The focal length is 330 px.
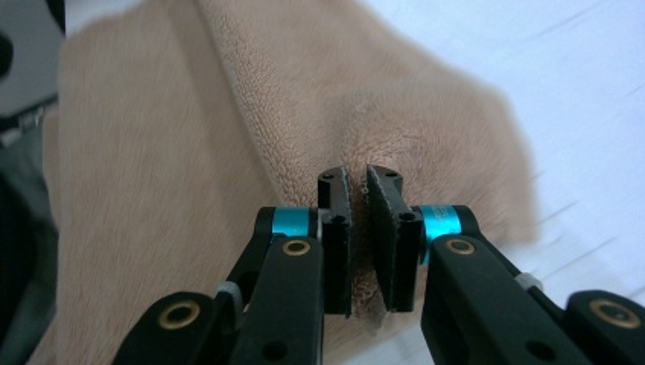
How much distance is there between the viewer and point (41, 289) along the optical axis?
281mm

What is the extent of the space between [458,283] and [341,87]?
0.444ft

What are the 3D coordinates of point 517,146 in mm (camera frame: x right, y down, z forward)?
(91, -16, 153)

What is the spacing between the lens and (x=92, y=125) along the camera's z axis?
243 mm

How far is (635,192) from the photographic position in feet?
0.48

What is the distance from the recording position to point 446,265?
64 mm

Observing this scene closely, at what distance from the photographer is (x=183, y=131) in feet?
0.72

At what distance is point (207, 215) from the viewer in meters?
0.18

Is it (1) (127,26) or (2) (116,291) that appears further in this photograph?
(1) (127,26)

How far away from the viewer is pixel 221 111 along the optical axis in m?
0.22

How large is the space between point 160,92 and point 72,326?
0.16m

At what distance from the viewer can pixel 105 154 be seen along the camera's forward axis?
0.740ft

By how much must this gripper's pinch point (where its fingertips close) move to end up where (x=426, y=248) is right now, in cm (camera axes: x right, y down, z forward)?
(1.7, 1.0, -3.2)

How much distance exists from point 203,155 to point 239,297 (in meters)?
0.16

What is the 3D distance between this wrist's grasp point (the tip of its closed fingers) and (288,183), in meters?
0.03

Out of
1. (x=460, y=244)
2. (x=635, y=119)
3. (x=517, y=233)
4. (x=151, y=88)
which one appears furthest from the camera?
(x=151, y=88)

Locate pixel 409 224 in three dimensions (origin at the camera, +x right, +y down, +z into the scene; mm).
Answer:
(21, 10, 78)

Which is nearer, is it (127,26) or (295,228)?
(295,228)

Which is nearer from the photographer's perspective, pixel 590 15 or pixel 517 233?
pixel 517 233

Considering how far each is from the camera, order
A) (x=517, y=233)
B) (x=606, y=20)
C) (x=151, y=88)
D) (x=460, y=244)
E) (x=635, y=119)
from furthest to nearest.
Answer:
(x=151, y=88)
(x=606, y=20)
(x=635, y=119)
(x=517, y=233)
(x=460, y=244)

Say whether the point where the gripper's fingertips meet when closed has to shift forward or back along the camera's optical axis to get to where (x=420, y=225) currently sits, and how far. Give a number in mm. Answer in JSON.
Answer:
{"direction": "back", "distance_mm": 34}

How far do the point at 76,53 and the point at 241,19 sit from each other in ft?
0.64

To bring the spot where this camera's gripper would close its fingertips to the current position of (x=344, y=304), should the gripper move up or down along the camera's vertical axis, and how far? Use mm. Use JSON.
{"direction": "down", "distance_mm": 24}

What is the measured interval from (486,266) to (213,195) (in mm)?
159

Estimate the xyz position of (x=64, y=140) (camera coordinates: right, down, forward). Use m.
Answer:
(-0.190, -0.031, 0.242)

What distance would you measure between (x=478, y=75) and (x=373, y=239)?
141 millimetres

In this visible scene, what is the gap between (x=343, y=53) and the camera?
0.19m
